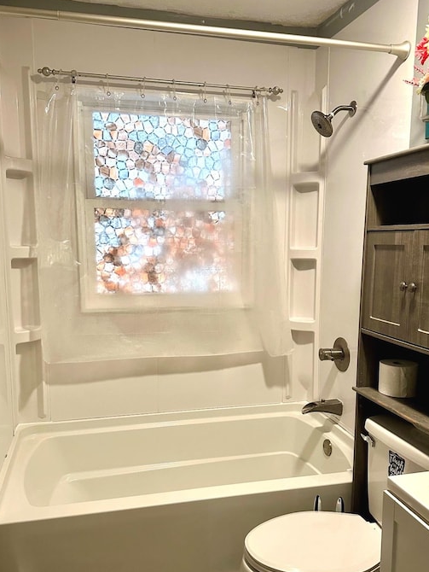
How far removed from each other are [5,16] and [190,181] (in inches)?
41.6

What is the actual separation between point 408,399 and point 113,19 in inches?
63.9

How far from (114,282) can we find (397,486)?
5.48ft

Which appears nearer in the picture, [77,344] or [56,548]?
[56,548]

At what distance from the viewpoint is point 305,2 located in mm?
2400

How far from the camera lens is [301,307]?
2824mm

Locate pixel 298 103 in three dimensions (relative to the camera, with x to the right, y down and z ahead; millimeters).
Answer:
(429, -932, 2733)

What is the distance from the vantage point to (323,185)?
8.79ft

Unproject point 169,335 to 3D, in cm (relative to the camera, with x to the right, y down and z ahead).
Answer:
(-22, 24, 259)

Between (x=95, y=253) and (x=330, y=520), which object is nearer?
(x=330, y=520)

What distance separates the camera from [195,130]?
2.52 metres

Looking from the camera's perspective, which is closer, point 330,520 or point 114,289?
point 330,520

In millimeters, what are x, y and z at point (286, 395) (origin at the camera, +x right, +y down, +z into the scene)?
(395, 604, 2844)

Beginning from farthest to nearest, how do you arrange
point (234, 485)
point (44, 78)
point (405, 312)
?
point (44, 78), point (234, 485), point (405, 312)

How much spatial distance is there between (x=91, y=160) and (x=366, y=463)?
1761mm

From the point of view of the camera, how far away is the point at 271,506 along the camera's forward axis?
1.94 meters

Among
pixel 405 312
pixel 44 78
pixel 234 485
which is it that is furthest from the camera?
pixel 44 78

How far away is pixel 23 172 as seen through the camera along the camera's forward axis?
2.42 meters

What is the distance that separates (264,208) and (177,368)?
924mm

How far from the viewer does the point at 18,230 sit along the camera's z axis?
96.3 inches

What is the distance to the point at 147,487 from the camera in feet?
8.22

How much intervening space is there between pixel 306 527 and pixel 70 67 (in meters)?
2.16

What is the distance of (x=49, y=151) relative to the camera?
2.40 m
